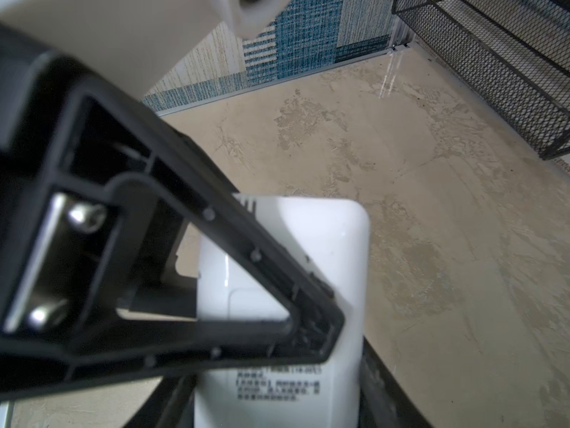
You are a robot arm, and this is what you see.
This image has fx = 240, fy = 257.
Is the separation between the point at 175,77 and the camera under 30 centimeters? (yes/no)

no

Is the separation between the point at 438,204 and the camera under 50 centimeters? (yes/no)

yes

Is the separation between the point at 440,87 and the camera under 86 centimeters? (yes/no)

yes

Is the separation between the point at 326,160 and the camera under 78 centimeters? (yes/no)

yes

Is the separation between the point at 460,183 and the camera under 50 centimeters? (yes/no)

yes

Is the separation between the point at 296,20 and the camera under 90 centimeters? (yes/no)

yes

